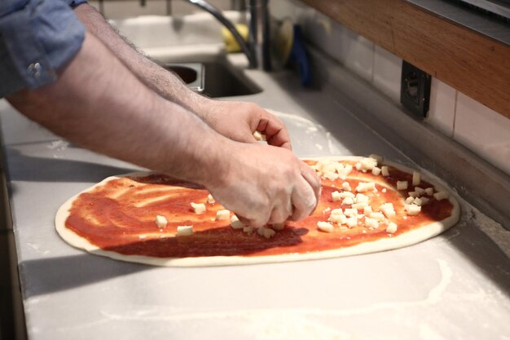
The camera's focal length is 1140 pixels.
* **the raw pizza base located at (283, 258) tip-to-tip length:** 37 cm
* **the raw pizza base located at (283, 258) ↔ the pizza dough located at (228, 231) distance:** 8 cm
* **the pizza dough located at (228, 231) measured length:** 38 cm
